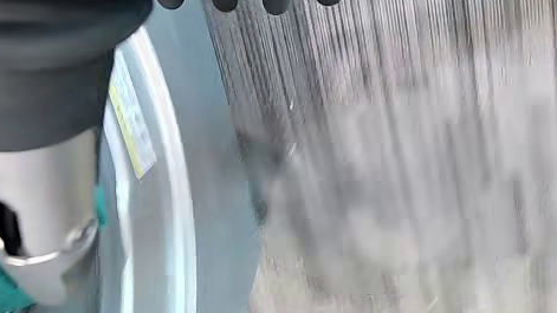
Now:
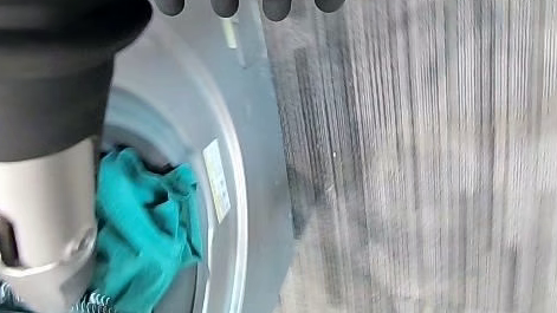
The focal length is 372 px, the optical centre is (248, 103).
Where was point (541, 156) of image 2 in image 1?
[526, 59]
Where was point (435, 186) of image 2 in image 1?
[416, 121]
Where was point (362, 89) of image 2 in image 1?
[316, 16]
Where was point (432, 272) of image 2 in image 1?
[428, 227]
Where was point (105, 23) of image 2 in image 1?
on the gripper
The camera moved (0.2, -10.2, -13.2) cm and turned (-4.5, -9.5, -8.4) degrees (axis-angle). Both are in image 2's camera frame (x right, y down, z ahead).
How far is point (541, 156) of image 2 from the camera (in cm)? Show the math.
Match in image 1: (526, 59)
Lens distortion: small
Without the rotation = (526, 59) rotated by (4.5, 9.5, 8.4) degrees = (647, 73)
Shift in x = 647 − 541 = 106 px
Pixels from centre = 647 − 248 = 399 px
Depth = (focal length × move right − pixels from centre × move ahead) ÷ shift = (372 × 0.2 − 399 × (-13.2)) ÷ 106 = (74.4 − (-5266.8)) ÷ 106 = 5341.2 ÷ 106 = 50.4 cm
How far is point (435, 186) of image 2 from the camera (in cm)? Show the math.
Match in image 1: (416, 121)
Lens distortion: small
Without the rotation = (416, 121) rotated by (4.5, 9.5, 8.4) degrees = (493, 124)
Shift in y = 124 − 186 = -62 px
Pixels from centre = 124 − 103 = 21 px
Depth = (focal length × move down − pixels from centre × move ahead) ÷ shift = (372 × (-10.2) − 21 × (-13.2)) ÷ (-62) = (-3794.4 − (-277.2)) ÷ (-62) = -3517.2 ÷ (-62) = 56.7 cm
